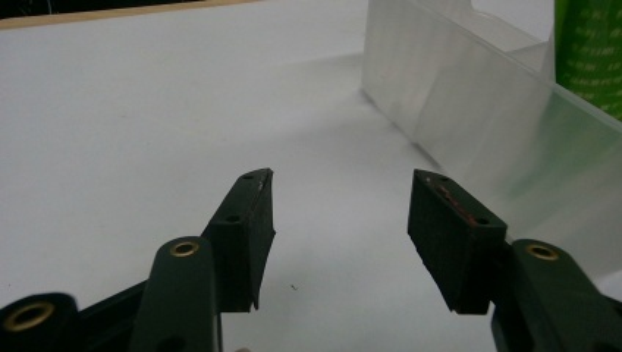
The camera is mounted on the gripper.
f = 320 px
Q: Find the depth of the surface at column 549, row 231.
A: I'd say 158 mm.
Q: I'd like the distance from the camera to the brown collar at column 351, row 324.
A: I don't see the brown collar anywhere in the frame.
Q: Do you have the bin wall in sight?
A: yes
Q: How far does the surface at column 586, row 253 lie from the point of view of this shot?
A: Roughly 145 mm from the viewpoint.
